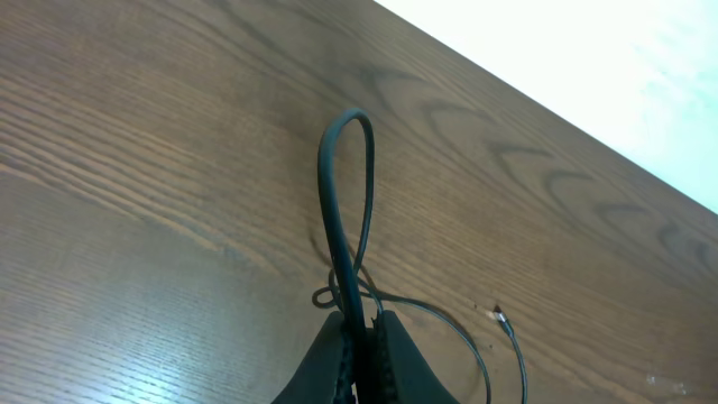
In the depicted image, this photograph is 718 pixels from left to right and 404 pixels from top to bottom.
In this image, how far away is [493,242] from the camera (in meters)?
0.46

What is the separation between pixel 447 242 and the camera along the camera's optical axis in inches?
17.35

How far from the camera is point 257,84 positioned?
1.277ft

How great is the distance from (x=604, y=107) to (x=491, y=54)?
170mm

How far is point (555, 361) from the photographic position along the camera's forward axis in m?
0.47

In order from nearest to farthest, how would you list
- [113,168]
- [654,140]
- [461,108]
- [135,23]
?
1. [113,168]
2. [135,23]
3. [461,108]
4. [654,140]

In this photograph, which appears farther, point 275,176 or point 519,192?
point 519,192

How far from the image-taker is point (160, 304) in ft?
1.09

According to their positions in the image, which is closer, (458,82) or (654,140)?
(458,82)

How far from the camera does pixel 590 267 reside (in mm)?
513

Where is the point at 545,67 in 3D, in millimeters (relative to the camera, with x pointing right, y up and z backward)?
(233, 171, -459)

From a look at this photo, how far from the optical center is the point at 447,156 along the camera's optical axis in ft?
1.50

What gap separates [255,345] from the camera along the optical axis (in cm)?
35.4

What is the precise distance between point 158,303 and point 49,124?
18.7 cm

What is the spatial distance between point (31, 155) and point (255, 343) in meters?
0.26

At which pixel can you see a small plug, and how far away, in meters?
(502, 318), 0.452 meters

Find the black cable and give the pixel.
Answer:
(340,191)

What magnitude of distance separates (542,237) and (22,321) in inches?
22.05

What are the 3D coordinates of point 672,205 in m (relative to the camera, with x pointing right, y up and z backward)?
(0.508, -0.005, -0.589)
